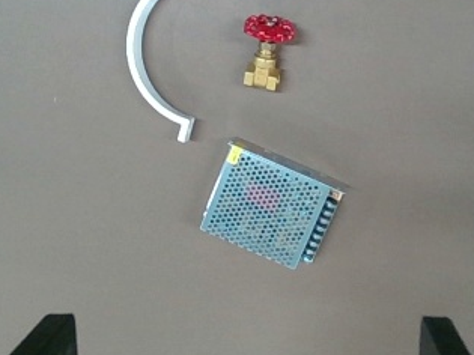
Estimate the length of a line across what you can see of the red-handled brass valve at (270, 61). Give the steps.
Physical size ≈ 7.4 cm
Edges: (270, 15), (270, 89)
Size in the image = 89 − 15 = 74 px
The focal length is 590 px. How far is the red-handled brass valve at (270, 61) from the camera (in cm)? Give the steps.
Depth = focal length × physical size / size in the image = 590 × 7.4 / 74 = 59.0 cm
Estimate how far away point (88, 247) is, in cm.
67.4
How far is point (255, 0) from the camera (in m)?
0.60
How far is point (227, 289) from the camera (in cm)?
66.2
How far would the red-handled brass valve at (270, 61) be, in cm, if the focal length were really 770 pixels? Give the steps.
Depth = focal length × physical size / size in the image = 770 × 7.4 / 74 = 77.0 cm
